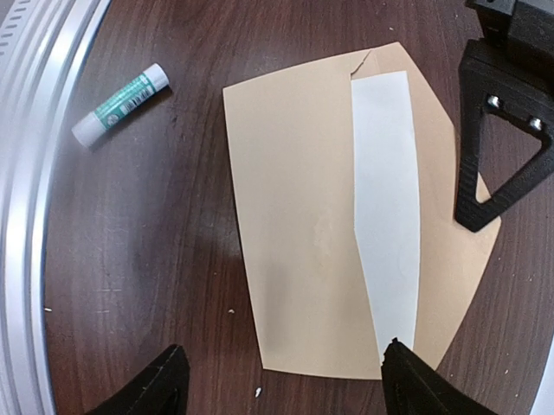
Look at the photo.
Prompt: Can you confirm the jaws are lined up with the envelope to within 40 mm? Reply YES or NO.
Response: NO

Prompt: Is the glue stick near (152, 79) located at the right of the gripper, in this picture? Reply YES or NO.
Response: NO

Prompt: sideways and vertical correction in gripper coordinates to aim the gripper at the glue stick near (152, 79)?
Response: 100 mm left; 96 mm up

